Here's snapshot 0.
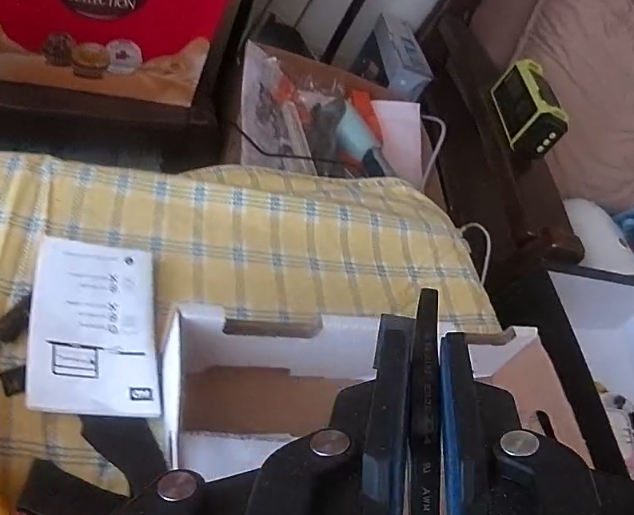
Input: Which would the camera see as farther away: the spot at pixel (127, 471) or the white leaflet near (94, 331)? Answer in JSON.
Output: {"result": "white leaflet near (94, 331)"}
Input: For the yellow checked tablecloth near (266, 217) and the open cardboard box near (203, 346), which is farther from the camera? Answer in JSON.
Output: {"result": "yellow checked tablecloth"}
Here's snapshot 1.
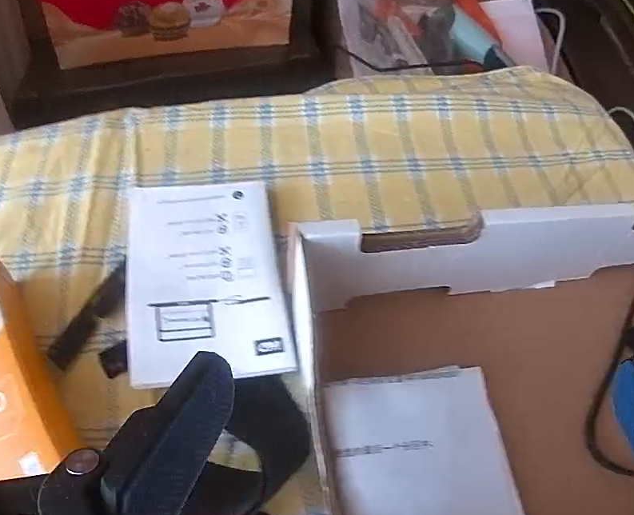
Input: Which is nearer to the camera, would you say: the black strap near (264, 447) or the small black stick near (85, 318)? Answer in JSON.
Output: {"result": "black strap"}
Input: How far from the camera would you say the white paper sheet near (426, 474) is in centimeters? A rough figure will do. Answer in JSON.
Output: {"result_cm": 19}
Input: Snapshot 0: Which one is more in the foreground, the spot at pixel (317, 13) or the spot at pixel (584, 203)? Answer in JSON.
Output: {"result": "spot at pixel (584, 203)"}
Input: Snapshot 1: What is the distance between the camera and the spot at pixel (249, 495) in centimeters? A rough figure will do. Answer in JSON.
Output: {"result_cm": 18}
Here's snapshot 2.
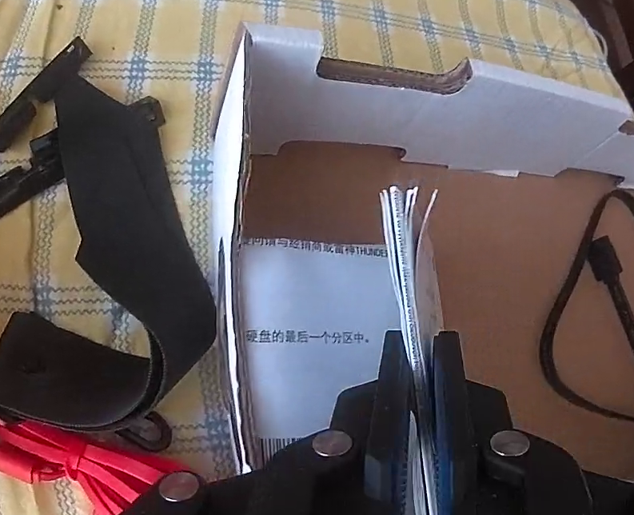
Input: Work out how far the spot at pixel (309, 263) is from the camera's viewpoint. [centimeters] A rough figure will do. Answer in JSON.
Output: {"result_cm": 17}
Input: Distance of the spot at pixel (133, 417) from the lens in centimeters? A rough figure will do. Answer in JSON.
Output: {"result_cm": 12}
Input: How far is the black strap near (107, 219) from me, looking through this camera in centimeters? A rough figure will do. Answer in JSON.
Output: {"result_cm": 16}
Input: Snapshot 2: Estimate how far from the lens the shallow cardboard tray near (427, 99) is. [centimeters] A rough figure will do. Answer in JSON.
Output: {"result_cm": 17}
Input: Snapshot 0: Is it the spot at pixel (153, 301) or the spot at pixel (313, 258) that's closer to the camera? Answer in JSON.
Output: {"result": "spot at pixel (153, 301)"}
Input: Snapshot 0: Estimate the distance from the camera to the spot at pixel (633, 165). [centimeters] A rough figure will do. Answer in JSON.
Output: {"result_cm": 97}
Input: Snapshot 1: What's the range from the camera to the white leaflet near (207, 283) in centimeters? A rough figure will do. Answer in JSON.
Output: {"result_cm": 23}
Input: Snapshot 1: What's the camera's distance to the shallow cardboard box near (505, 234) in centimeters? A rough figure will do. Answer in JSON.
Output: {"result_cm": 21}
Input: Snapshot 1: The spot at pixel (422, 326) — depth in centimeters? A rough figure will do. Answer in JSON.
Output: {"result_cm": 24}
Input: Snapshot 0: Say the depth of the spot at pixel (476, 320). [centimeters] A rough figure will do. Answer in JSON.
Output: {"result_cm": 40}
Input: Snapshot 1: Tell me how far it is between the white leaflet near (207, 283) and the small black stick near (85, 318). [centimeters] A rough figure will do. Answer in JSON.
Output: {"result_cm": 7}
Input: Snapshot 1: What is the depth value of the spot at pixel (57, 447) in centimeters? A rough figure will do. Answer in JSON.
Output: {"result_cm": 16}
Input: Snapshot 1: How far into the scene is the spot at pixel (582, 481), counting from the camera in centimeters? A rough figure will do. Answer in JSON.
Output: {"result_cm": 20}
